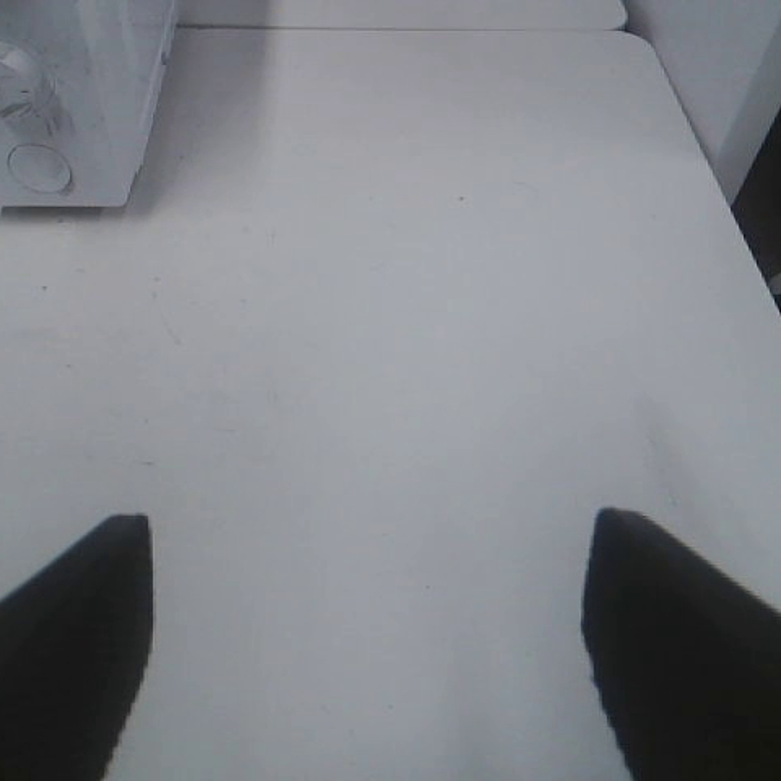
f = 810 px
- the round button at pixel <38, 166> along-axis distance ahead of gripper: 0.401 m.
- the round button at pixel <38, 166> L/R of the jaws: Left.
